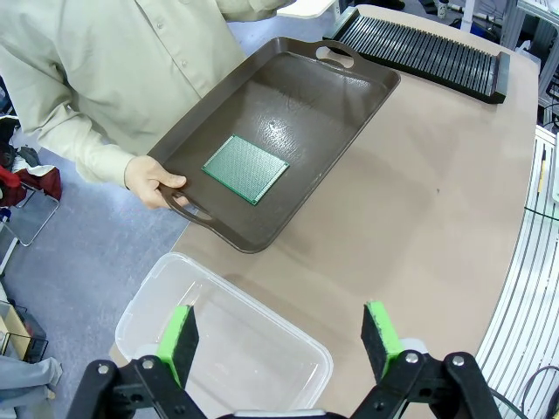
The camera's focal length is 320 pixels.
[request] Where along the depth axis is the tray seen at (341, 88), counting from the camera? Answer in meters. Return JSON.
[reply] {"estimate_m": 0.495}
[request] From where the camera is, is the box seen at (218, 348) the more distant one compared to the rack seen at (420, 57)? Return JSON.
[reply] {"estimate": false}
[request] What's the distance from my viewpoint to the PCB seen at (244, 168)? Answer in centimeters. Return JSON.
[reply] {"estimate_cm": 47.1}
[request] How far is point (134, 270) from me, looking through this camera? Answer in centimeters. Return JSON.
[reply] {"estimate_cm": 159.8}
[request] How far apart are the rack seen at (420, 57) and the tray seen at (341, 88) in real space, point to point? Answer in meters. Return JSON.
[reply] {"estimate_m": 0.340}
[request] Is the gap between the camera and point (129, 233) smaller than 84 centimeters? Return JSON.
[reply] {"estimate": false}
